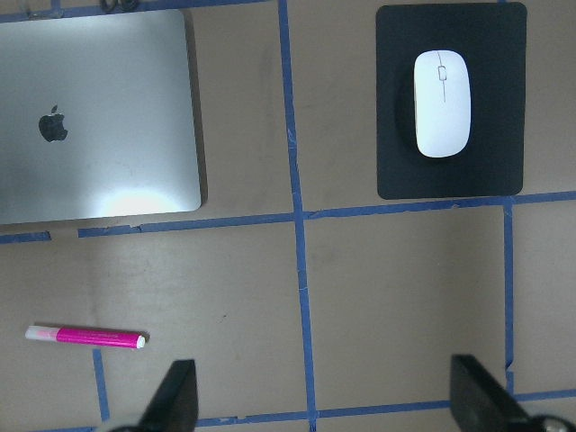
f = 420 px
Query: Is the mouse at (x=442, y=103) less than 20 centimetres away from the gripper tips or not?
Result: no
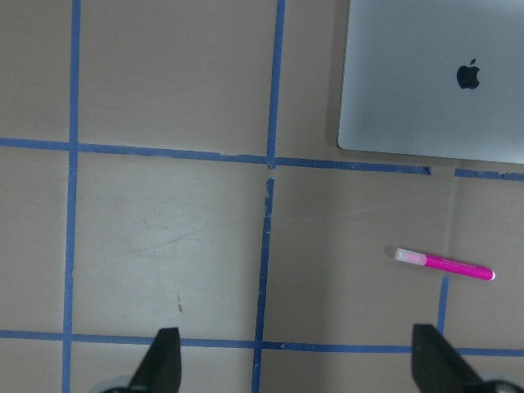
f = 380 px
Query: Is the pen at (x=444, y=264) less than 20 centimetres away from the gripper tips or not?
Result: no
